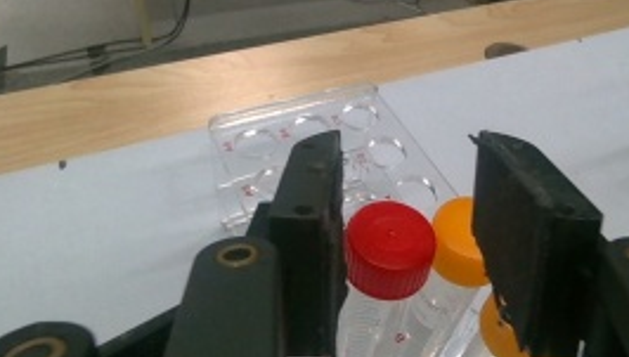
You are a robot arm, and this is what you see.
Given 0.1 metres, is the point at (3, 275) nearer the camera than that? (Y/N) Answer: N
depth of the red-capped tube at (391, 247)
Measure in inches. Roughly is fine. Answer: Looks like 4 inches.
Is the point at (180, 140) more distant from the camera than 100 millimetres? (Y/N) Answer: Y
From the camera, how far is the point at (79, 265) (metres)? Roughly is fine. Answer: It's 0.25 metres away.
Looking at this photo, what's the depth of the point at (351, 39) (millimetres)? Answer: It's roughly 437 millimetres from the lens.
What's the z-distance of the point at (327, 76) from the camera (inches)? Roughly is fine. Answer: Approximately 16 inches.
